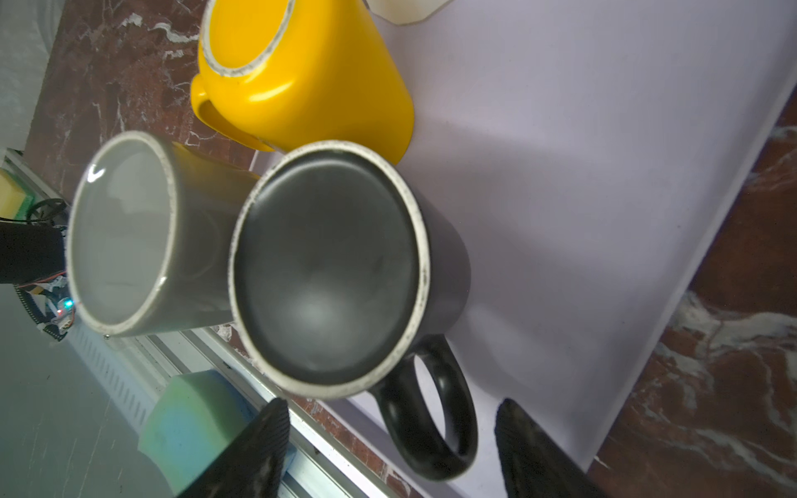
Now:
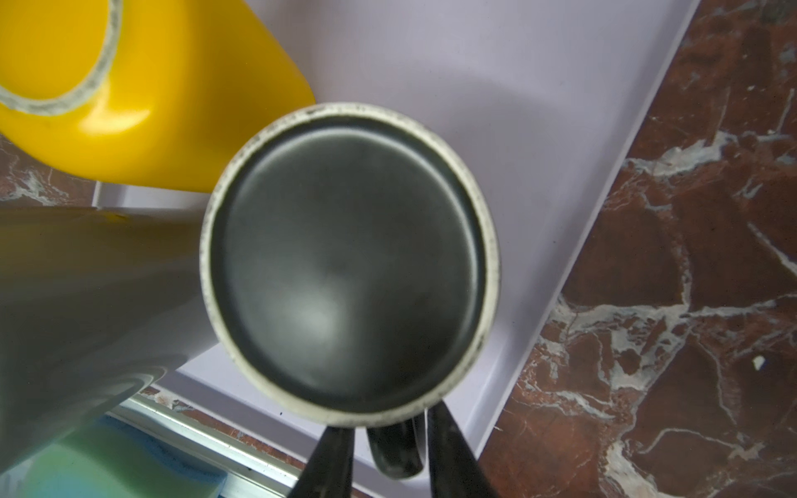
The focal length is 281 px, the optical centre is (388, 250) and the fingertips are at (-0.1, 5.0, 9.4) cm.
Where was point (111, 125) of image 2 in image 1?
[264, 91]
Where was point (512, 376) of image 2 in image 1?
[620, 393]
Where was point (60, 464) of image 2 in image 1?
[181, 396]
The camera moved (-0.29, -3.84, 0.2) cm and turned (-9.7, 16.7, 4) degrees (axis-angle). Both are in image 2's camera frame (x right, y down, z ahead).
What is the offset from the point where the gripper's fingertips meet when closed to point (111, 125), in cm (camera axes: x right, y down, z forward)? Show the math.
Same point in image 1: (264, 91)
Lens distortion: small
With the camera's turn undone = (264, 91) rotated by (9.7, -16.7, -4) degrees = (100, -12)
Parallax in y = -12 - 125 = -137 px
Pixels from centre = -12 - 250 = -262 px
Depth = (focal length × move down - pixels from centre × move ahead) / parallax = (281 × (-3.84) - (-262) × 0.2) / (-137) = (-1079.04 - (-52.4)) / (-137) = -1026.64 / (-137) = 7.5 cm
Right of the camera = (x - centre x) × depth / focal length = (111 - 388) × 7.5 / 281 = -7.4 cm
Down from the camera = (y - centre y) × depth / focal length = (125 - 250) × 7.5 / 281 = -3.3 cm
Offset = (right, down, depth) - fingertips = (-7.4, -3.3, 7.5) - (-0.1, 5.0, 9.4) = (-7.3, -8.3, -1.9) cm
Would closing now pinch that exact spot? no
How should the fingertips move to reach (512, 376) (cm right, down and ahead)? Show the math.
Same point in image 1: (620, 393)
Lens distortion: small
With the camera's turn undone = (620, 393) rotated by (9.7, -16.7, -4) degrees = (503, 310)
Parallax in y = 310 - 376 = -66 px
Pixels from centre = 310 - 250 = 60 px
Depth = (focal length × move down - pixels from centre × move ahead) / parallax = (281 × (-3.84) - 60 × 0.2) / (-66) = (-1079.04 - 12) / (-66) = -1091.04 / (-66) = 16.5 cm
Right of the camera ≈ 7.4 cm
Down from the camera ≈ 6.9 cm
Offset = (right, down, depth) - fingertips = (7.4, 6.9, 16.5) - (-0.1, 5.0, 9.4) = (7.5, 1.9, 7.1) cm
Would closing now pinch that exact spot? no
